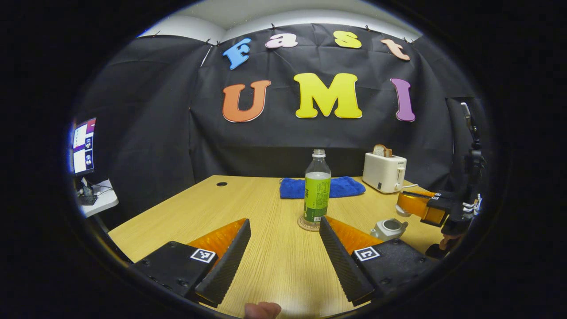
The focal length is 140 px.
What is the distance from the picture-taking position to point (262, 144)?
0.691m

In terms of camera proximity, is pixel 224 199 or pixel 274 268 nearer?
pixel 274 268

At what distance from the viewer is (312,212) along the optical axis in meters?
0.292

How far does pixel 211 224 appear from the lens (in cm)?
28.7

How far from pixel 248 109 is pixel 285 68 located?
1.132 ft

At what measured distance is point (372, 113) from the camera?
0.568 metres

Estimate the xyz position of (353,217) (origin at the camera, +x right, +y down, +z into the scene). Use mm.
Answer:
(184, 162, 314)

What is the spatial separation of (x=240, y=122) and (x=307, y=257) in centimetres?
71.7

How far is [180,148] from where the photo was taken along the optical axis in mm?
680

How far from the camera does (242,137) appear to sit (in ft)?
2.301

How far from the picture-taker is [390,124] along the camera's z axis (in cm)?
56.0

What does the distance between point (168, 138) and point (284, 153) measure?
2.208 ft

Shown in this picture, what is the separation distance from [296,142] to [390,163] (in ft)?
1.400

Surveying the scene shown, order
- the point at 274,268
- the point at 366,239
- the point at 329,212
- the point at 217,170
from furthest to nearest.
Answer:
the point at 217,170 → the point at 329,212 → the point at 274,268 → the point at 366,239

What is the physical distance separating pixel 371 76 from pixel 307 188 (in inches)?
31.08

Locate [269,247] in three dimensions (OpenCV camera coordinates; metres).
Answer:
(-0.027, 0.186, 0.230)

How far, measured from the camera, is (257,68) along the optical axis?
2.140 feet

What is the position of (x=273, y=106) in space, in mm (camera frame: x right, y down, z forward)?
(-46, -325, 661)

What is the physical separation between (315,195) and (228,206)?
0.266 metres

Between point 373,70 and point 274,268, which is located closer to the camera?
point 274,268

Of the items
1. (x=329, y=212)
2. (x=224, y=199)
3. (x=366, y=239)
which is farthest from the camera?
(x=224, y=199)

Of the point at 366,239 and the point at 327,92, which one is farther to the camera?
the point at 327,92

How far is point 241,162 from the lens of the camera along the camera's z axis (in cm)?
72.2
